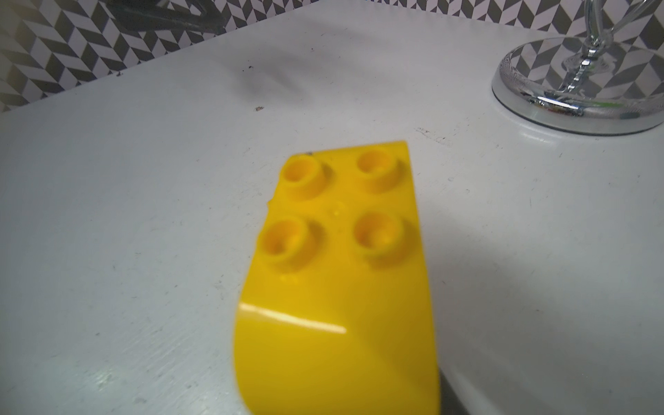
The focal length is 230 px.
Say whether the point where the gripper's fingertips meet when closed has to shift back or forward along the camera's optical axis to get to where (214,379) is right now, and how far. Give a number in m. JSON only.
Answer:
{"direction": "forward", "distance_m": 0.022}

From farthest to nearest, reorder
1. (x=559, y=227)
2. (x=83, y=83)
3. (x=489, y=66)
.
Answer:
1. (x=83, y=83)
2. (x=489, y=66)
3. (x=559, y=227)

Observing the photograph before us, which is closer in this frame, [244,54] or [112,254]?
[112,254]

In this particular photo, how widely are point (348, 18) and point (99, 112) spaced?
422 millimetres

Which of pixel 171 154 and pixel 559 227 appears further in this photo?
pixel 171 154

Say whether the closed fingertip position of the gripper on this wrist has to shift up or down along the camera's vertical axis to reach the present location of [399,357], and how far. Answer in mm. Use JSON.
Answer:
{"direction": "up", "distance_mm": 30}

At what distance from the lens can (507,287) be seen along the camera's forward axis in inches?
5.02

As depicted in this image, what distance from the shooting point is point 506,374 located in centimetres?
10.5

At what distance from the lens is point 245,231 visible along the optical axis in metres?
0.168

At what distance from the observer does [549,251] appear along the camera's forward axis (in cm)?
13.7

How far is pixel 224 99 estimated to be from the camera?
0.290 metres

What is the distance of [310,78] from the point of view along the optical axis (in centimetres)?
30.3

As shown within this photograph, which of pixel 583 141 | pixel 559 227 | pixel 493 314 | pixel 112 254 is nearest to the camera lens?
pixel 493 314

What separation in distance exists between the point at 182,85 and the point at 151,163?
0.164m

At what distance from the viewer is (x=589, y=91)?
196 millimetres

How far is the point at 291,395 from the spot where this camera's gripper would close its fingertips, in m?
0.063

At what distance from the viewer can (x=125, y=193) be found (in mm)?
204

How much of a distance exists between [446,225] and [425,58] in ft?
0.835

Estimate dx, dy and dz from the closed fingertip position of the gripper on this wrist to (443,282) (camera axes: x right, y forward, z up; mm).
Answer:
(53, 38, 15)

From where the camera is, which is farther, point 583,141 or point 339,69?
point 339,69

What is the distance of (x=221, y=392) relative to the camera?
113mm

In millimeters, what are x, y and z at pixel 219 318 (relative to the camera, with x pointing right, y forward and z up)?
(-71, 134, -56)

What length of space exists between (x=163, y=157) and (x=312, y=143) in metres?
0.151

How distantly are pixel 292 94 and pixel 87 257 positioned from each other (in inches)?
9.30

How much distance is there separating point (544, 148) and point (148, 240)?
316 mm

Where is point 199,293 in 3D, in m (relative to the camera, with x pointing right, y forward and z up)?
(-0.089, 0.143, -0.046)

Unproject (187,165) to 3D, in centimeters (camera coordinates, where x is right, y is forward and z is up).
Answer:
(-14.6, 21.8, 4.2)
